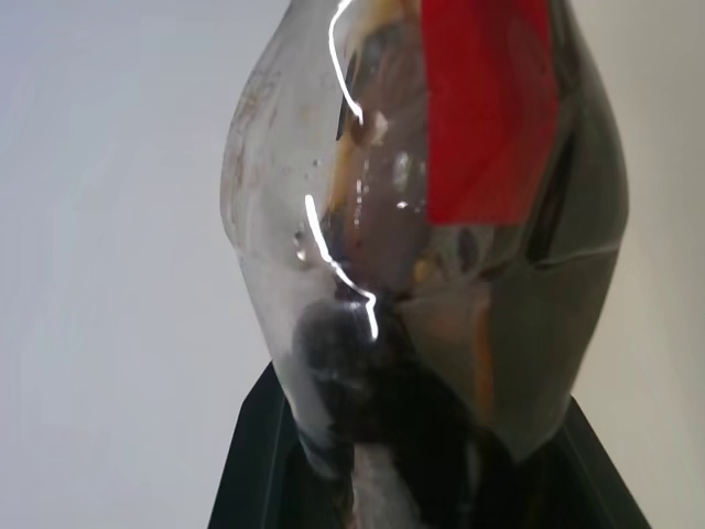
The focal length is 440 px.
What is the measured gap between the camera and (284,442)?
0.063 metres

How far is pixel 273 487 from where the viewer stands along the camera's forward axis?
5.9cm

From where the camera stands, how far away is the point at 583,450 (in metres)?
0.067
